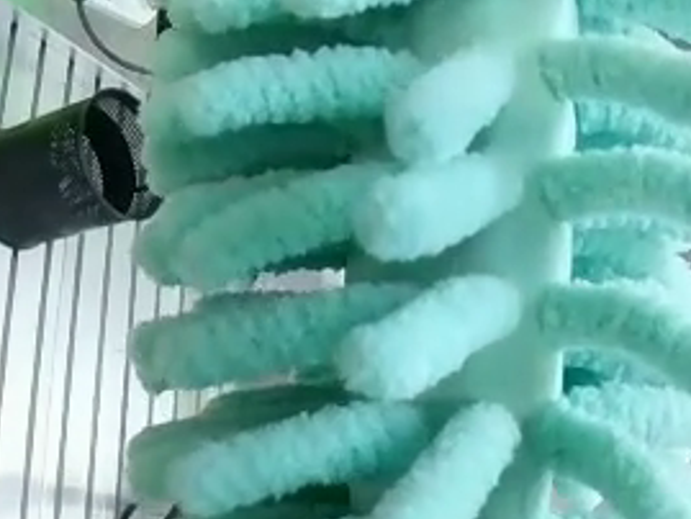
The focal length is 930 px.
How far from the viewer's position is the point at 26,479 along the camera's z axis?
0.560 meters

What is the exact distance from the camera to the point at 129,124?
570mm

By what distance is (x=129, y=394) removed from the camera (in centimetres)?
66.9

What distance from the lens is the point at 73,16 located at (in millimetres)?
647

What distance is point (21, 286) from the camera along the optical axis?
0.588 m

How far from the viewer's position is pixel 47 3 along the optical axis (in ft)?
2.039
